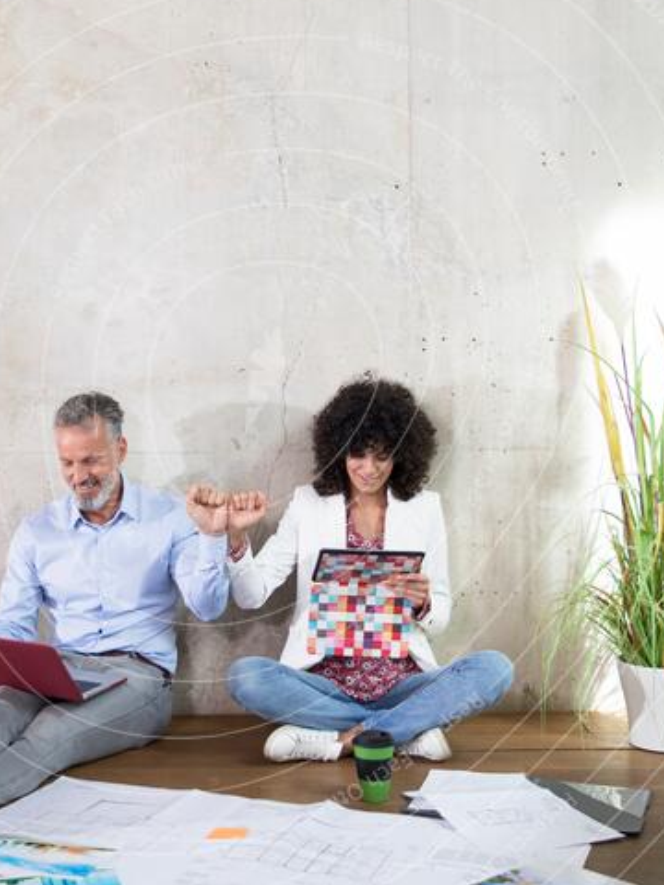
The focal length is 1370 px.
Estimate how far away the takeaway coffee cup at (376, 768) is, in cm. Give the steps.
Opposite edges: (373, 731), (373, 805)
True span ≈ 15.3 cm
Span in pixels = 805 - 731 = 74 px
Distance = focal length * true span / span in pixels = 1370 * 15.3 / 74 = 283.3 cm
